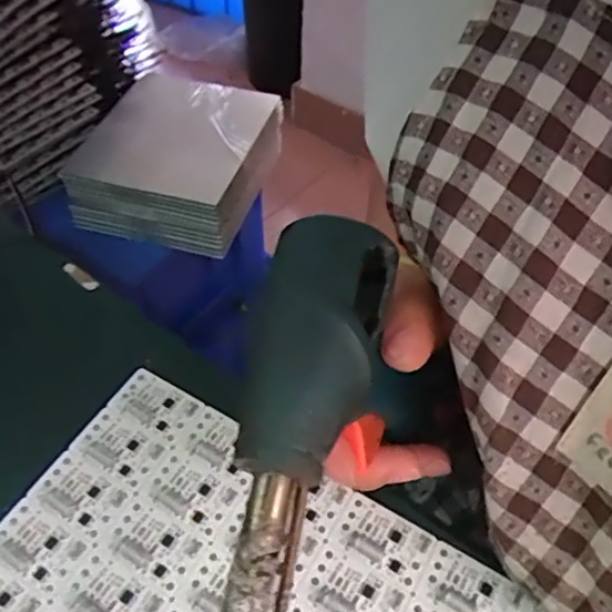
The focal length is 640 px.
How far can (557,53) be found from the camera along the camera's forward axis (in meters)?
0.20

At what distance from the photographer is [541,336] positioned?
207mm

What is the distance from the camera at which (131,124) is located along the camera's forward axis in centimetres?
88.2

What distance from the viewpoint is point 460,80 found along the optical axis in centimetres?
21.9

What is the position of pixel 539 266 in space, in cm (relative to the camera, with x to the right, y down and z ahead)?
(7.4, -1.2, 20.3)

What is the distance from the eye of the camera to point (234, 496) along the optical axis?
27.5 centimetres

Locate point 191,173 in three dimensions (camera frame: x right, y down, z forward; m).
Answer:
(-0.154, -0.178, 0.866)

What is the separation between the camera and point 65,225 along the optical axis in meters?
0.85

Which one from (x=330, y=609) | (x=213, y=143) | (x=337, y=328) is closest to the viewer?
(x=337, y=328)

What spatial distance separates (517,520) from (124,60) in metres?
0.94

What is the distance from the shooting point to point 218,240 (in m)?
0.81

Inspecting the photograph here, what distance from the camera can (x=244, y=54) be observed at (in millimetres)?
1872

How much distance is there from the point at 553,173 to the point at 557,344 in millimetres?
54

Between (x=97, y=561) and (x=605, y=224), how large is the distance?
0.23 metres

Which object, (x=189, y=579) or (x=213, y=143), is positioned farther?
(x=213, y=143)

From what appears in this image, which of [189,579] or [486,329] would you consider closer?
[486,329]

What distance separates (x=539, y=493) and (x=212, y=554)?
5.10 inches

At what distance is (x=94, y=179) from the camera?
0.81 meters

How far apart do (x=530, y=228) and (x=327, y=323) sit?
0.07m

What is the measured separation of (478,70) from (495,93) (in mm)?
12

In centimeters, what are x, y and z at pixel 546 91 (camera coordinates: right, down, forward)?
(7.6, -6.8, 20.4)

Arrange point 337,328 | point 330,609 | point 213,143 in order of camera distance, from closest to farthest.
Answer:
point 337,328 → point 330,609 → point 213,143

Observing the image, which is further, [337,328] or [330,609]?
[330,609]
